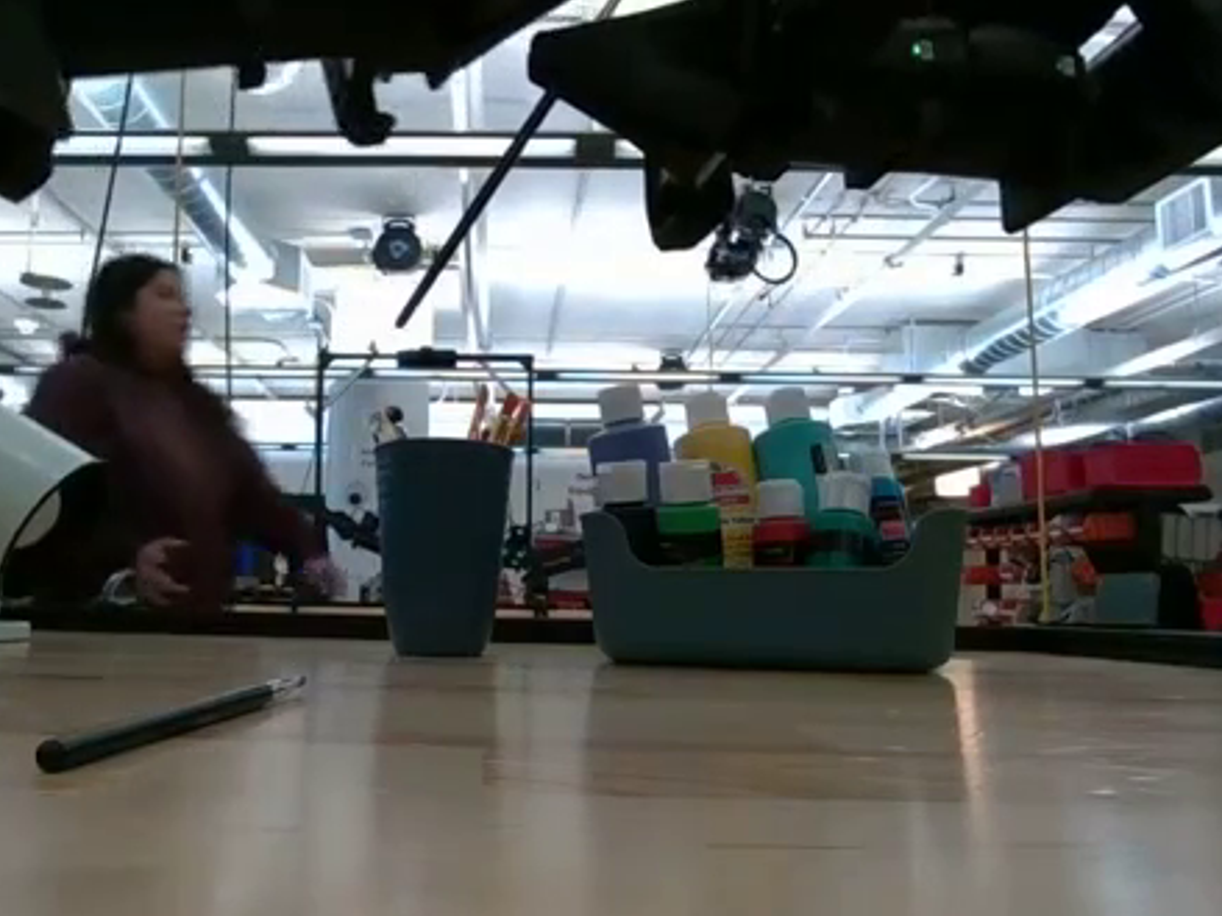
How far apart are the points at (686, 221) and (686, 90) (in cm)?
8.6
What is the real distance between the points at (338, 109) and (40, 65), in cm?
14.5
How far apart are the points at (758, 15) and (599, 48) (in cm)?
5.4
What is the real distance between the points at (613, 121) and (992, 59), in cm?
13.7
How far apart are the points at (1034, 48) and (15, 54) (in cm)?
34.7
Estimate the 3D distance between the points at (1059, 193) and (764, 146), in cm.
11.2
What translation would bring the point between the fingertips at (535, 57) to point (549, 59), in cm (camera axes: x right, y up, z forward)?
0.5, -0.4, -0.6
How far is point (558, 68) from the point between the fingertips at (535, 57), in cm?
1.2
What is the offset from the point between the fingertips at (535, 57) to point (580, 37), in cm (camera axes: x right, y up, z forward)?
1.6, 0.4, -0.6
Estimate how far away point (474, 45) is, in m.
0.342
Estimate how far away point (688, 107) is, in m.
0.320
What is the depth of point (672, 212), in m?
0.398
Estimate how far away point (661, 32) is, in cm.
32.4
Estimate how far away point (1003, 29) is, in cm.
33.4
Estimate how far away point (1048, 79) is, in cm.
33.3
